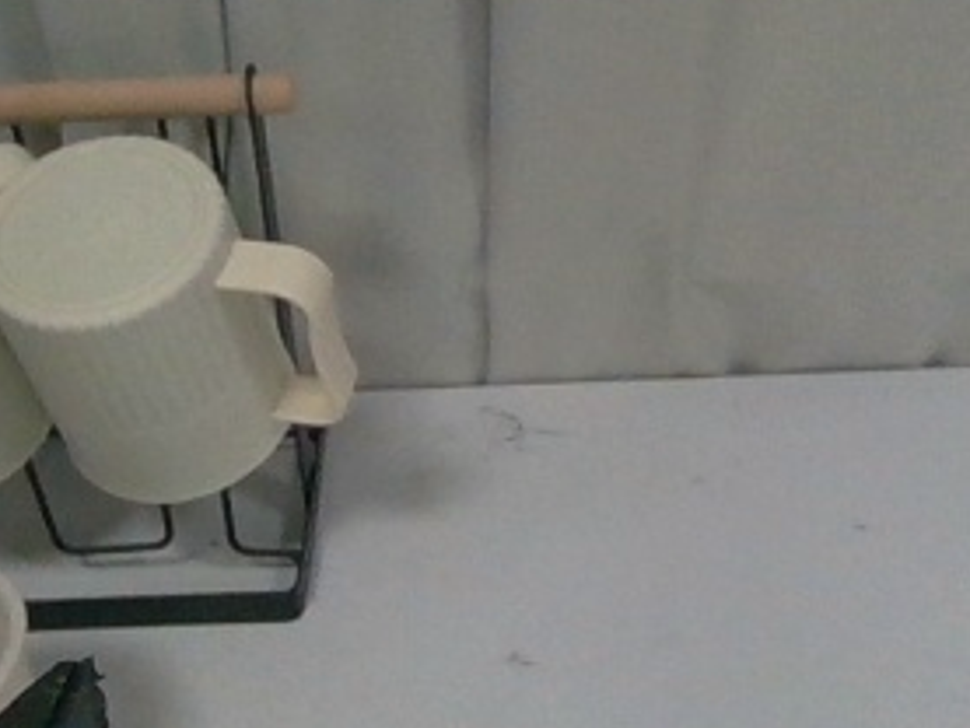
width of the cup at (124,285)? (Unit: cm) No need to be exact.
8 cm

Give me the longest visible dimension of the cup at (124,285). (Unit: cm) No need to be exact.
12 cm

